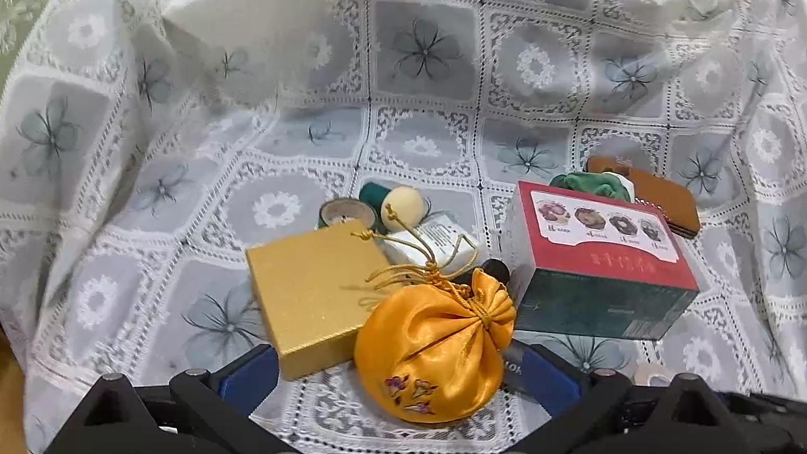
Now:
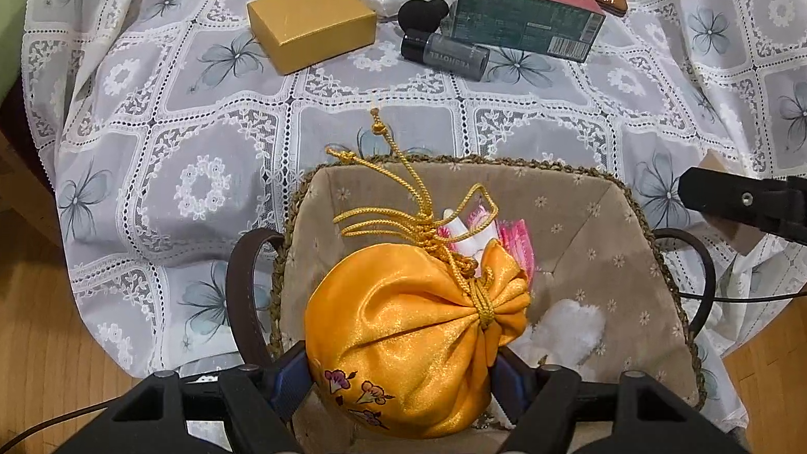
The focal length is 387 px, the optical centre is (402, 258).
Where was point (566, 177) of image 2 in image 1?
out of view
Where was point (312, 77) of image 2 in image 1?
[324, 391]
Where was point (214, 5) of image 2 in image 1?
[214, 216]
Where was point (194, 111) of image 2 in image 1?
hidden
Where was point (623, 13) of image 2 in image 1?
[694, 235]
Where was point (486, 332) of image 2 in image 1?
moved
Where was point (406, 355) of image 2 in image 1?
moved
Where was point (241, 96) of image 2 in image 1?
hidden
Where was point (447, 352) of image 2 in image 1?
moved
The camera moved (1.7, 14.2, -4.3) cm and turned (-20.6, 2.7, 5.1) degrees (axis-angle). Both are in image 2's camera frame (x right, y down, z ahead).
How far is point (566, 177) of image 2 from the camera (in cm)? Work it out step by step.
In image 1: out of view, so can't triangulate
Depth by eye ≈ 24.4 cm
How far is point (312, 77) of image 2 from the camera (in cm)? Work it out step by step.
In image 1: (324, 391)
Lens distortion: too large to triangulate
Depth by eye ≈ 26.9 cm
